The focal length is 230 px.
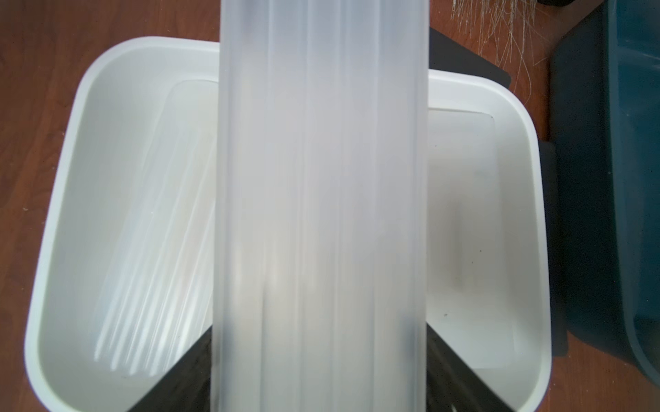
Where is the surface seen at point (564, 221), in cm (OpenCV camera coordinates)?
(24.6, 1.8, 23.0)

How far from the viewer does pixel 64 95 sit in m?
0.230

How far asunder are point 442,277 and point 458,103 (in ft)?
0.465

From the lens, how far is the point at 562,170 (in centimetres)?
23.9

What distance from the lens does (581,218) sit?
0.214 metres

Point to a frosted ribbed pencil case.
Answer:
(321, 178)

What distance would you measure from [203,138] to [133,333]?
153 mm

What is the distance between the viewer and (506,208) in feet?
0.666

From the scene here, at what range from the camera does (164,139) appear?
0.194 meters

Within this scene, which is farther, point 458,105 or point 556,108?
point 556,108

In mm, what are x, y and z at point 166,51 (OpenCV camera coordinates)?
(-116, -108, 176)

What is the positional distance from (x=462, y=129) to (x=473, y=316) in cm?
15.0

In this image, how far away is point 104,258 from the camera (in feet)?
0.587

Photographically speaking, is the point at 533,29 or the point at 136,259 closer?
the point at 136,259

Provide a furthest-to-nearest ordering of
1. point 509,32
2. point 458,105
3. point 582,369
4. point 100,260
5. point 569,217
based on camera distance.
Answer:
1. point 509,32
2. point 582,369
3. point 569,217
4. point 458,105
5. point 100,260

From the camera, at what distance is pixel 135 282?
182mm

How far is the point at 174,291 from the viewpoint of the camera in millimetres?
184

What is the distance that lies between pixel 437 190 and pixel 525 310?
0.111 m
